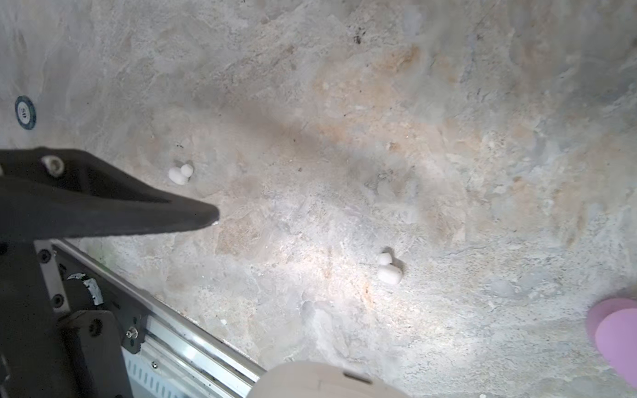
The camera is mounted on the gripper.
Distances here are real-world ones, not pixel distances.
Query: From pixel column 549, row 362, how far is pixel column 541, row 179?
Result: 13.3 cm.
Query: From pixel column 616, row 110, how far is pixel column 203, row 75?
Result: 33.5 cm.
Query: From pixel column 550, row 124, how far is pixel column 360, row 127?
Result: 13.6 cm.
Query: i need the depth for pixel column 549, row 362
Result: 22.1 cm.
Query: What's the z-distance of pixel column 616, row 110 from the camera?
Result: 20.0 cm.
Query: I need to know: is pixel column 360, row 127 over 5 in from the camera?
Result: Yep.
